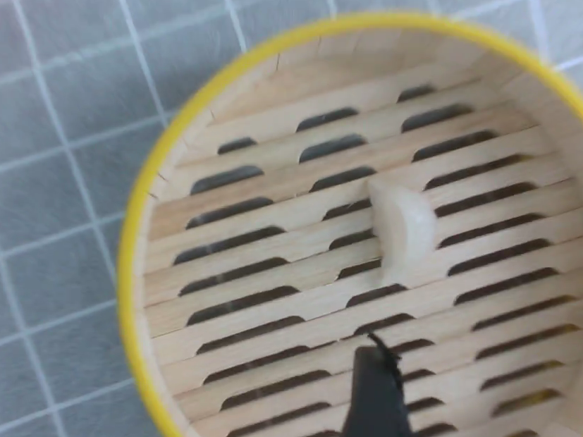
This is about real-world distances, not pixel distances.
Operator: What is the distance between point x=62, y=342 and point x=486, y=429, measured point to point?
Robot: 20.1 cm
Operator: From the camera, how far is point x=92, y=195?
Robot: 30.7 cm
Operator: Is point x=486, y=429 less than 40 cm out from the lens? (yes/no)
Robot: Yes
